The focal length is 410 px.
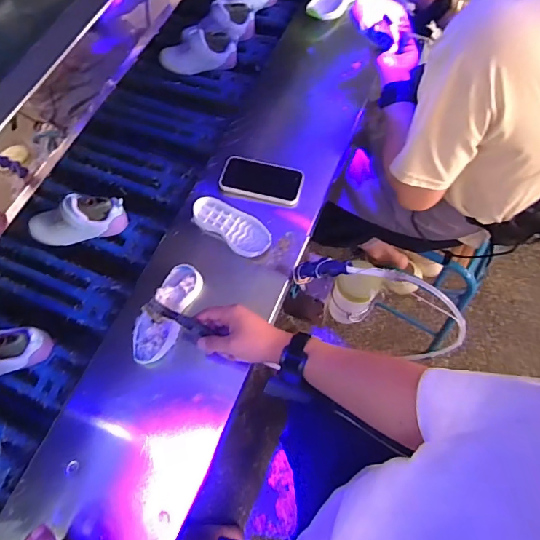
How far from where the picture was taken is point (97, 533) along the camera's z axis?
0.579m

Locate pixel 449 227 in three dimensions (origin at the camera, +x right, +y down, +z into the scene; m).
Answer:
(0.363, -0.086, 0.829)

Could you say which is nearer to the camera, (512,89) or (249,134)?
(512,89)

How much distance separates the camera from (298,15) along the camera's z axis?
1025mm

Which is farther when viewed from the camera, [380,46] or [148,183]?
[148,183]

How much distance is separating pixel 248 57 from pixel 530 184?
0.731 metres

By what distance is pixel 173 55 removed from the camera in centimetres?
98.9

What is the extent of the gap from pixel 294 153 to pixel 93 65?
557mm

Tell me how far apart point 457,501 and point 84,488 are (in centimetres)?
53.3

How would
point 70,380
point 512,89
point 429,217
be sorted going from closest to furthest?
point 512,89
point 70,380
point 429,217

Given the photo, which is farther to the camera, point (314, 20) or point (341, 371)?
point (314, 20)

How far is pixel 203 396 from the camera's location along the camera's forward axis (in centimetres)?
64.2

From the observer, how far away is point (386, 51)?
0.783 m

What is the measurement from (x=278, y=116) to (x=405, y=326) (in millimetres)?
887

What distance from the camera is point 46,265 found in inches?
31.97

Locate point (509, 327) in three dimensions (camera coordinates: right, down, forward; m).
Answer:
(0.828, 0.198, 1.419)

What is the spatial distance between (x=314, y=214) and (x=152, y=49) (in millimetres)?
661

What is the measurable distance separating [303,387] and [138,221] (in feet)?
1.592

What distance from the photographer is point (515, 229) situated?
2.679 feet

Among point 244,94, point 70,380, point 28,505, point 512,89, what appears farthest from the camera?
point 244,94

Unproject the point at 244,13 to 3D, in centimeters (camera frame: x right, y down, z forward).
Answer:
(-6.2, -63.6, 101.6)

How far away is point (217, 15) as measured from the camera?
979 millimetres

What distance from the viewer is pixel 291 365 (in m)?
0.585
